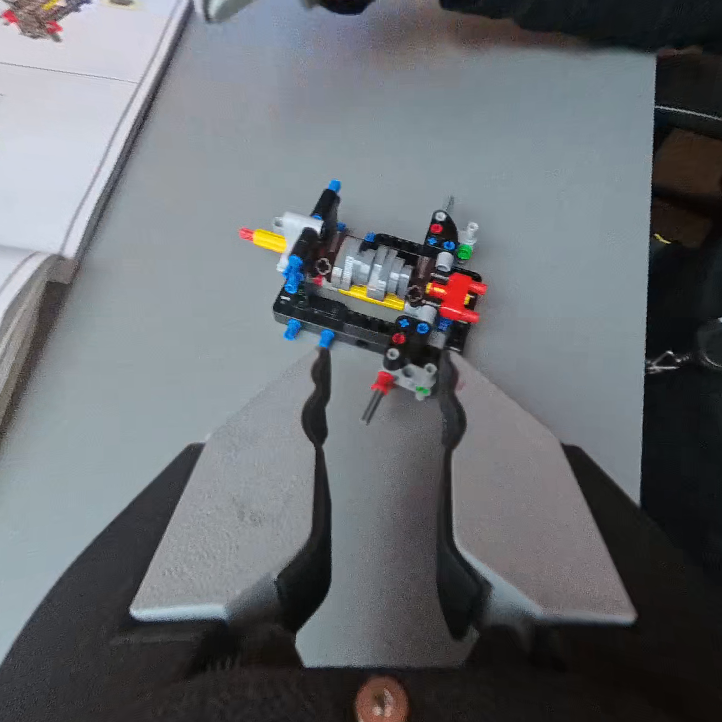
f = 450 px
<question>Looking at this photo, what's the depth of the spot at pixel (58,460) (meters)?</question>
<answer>About 0.174 meters.</answer>
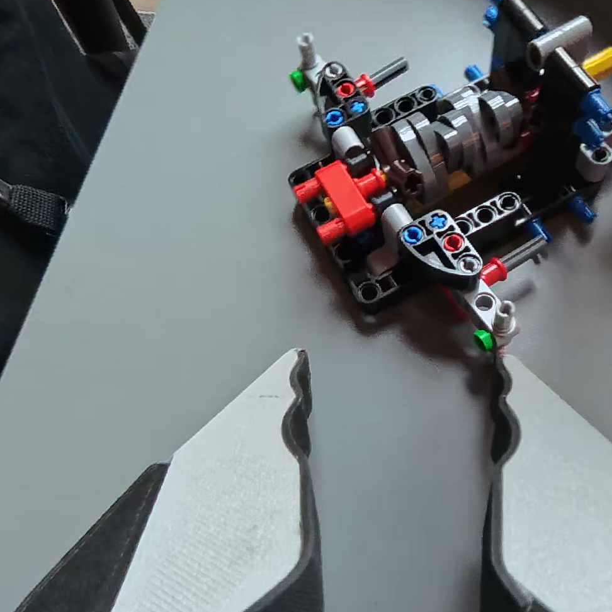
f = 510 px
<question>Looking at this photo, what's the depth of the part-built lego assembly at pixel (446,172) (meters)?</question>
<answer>About 0.158 meters.</answer>
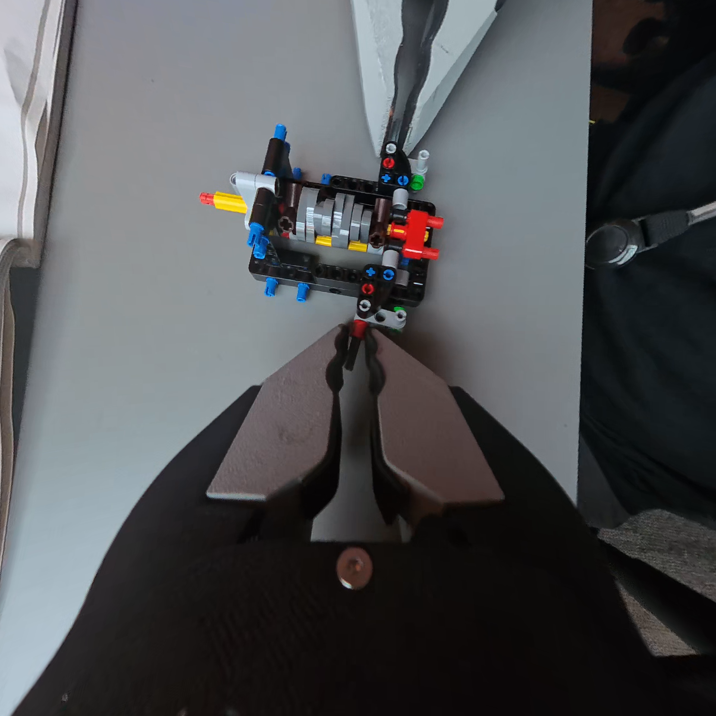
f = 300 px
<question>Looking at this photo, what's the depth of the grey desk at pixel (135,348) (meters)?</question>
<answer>About 0.147 meters.</answer>
